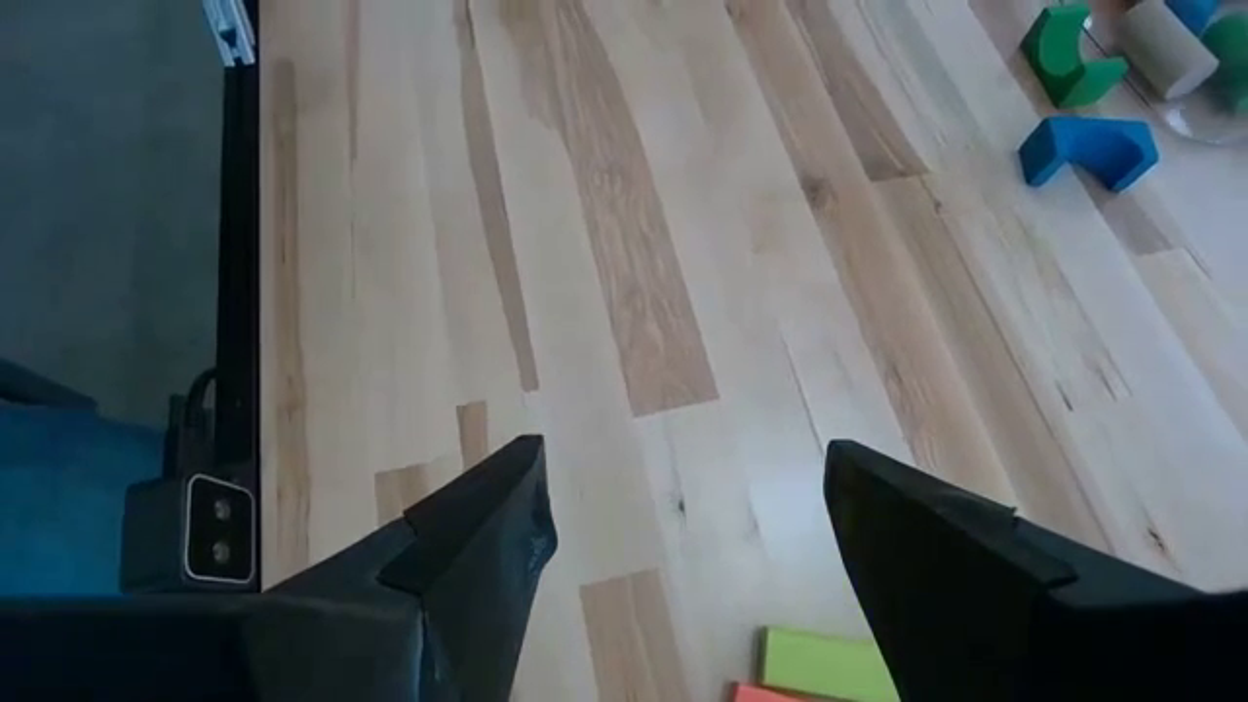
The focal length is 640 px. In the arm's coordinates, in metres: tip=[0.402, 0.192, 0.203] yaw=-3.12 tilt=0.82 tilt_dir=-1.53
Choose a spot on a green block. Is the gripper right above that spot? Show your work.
Green block: at (816, 663)
Spot straight below the gripper: (665, 591)
Offset right in the image ≈ 0.063 m
Offset up in the image ≈ -0.030 m
Image right, in the arm's axes = (cos(yaw), sin(yaw)) = (cos(-3.12), sin(-3.12)) = (-1.000, -0.022)
Image up, in the arm's axes = (-sin(yaw), cos(yaw)) = (0.022, -1.000)
Move = offset right · image right + offset up · image up = 0.063 · (-1.000, -0.022) + (-0.030) · (0.022, -1.000) = (-0.064, 0.029) m
Goal = tip + move = (0.402, 0.192) + (-0.064, 0.029) = (0.338, 0.221) m
Length of the move = √((-0.064)² + 0.029²) = 0.070 m
Lined up (within 0.02 m)? 0.070 ≥ 0.02, so no
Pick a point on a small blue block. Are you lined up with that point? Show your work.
Small blue block: at (1102, 145)
Spot straight below the gripper: (665, 591)
Offset right in the image ≈ 0.268 m
Offset up in the image ≈ 0.252 m
Image right, in the arm's axes = (cos(yaw), sin(yaw)) = (cos(-3.12), sin(-3.12)) = (-1.000, -0.022)
Image up, in the arm's axes = (-sin(yaw), cos(yaw)) = (0.022, -1.000)
Move = offset right · image right + offset up · image up = 0.268 · (-1.000, -0.022) + 0.252 · (0.022, -1.000) = (-0.262, -0.258) m
Goal = tip + move = (0.402, 0.192) + (-0.262, -0.258) = (0.140, -0.066) m
Length of the move = √((-0.262)² + (-0.258)²) = 0.368 m
Lined up (within 0.02 m)? 0.368 ≥ 0.02, so no
